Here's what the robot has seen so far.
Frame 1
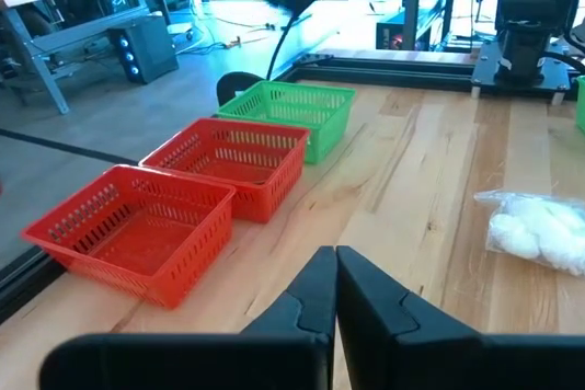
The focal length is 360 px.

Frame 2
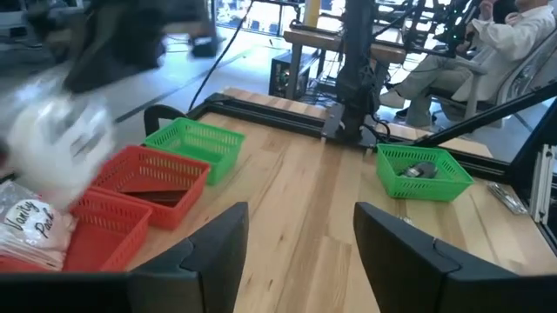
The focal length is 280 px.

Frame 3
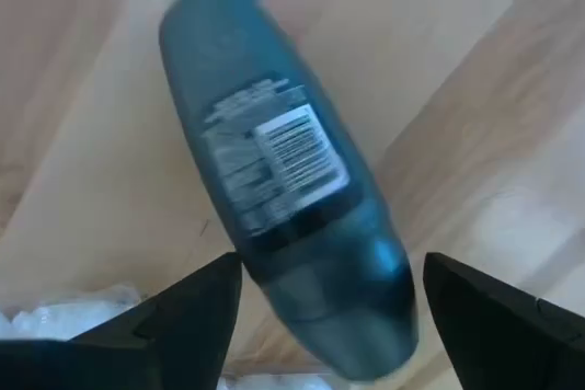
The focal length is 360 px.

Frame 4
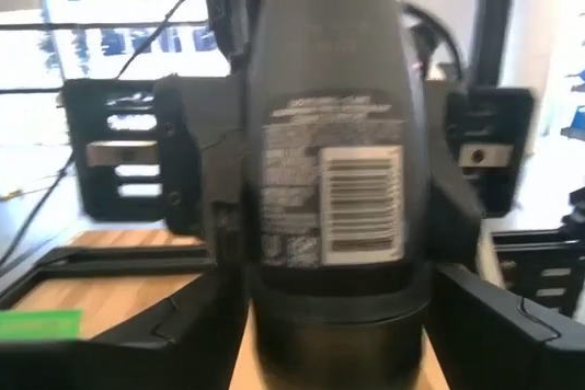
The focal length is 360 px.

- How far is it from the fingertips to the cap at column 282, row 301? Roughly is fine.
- 0.04 m
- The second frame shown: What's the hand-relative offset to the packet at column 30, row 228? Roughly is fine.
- Left: 0.29 m, down: 0.12 m, forward: 0.17 m
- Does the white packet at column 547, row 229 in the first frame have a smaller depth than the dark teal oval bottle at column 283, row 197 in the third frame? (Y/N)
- N
